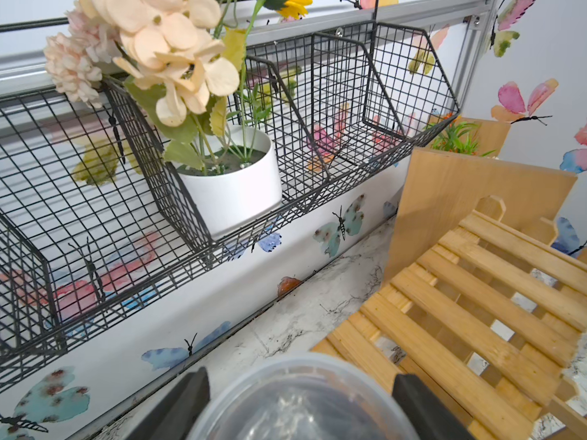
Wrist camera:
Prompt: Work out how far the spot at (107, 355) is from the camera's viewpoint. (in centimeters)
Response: 37.1

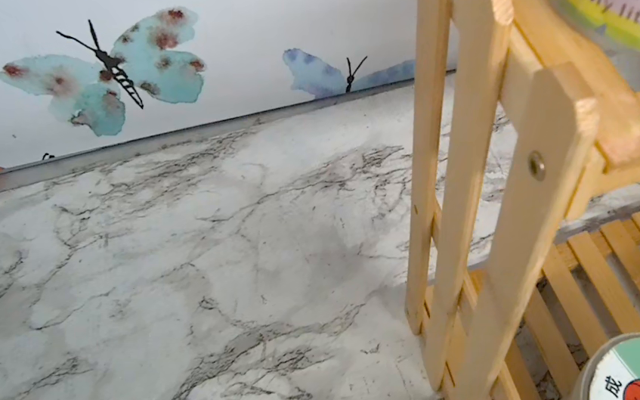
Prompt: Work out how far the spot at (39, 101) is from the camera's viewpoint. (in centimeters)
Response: 47.3

